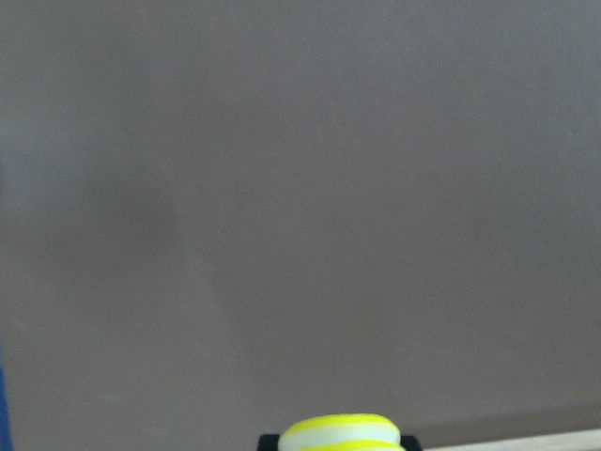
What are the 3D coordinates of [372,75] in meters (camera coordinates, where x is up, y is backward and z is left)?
(0.083, -0.243, -0.040)

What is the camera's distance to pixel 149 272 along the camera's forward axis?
252mm

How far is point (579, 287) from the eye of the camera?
0.226 meters

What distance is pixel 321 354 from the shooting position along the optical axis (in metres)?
0.239

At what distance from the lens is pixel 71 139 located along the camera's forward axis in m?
0.261

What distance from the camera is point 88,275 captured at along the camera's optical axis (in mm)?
256

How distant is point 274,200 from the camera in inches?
9.69

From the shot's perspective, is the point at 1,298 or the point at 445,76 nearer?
the point at 445,76

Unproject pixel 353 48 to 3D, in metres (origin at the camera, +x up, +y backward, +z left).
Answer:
(0.099, -0.245, -0.029)

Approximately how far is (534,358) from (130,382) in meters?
0.223

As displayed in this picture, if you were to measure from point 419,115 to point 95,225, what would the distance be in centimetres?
19.7

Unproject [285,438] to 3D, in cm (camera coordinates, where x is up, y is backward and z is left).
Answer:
(-7.1, -14.5, 0.6)

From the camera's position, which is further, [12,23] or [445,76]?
[12,23]

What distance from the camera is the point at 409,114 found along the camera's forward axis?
0.240 m

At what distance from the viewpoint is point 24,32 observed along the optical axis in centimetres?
26.8

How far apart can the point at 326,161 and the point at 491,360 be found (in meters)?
0.139

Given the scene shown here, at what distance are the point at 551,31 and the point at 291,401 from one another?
24.6 cm

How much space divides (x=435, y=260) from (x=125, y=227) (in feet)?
0.583

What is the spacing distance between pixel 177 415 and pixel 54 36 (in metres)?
0.239

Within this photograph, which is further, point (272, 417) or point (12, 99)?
point (12, 99)

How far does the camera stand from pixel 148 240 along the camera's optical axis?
253 millimetres
